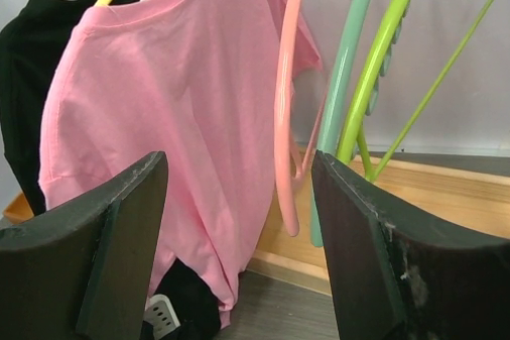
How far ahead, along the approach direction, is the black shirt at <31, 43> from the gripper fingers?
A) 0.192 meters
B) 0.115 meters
A
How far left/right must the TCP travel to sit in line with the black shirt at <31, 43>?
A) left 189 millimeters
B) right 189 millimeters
A
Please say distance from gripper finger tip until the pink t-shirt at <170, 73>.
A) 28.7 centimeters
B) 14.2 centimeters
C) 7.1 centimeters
A
